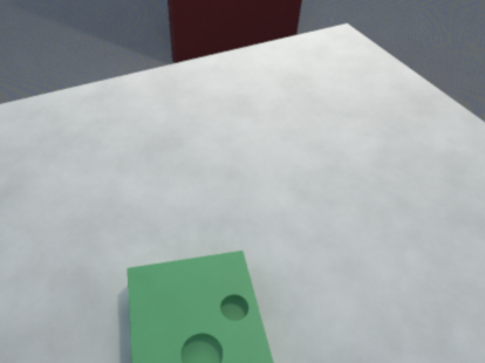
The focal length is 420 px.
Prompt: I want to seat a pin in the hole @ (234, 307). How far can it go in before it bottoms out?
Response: 6 mm.

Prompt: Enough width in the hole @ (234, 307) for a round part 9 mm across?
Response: Yes.

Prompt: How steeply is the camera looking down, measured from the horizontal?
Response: 46 degrees.

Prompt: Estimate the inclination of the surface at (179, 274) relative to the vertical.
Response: 90 degrees.

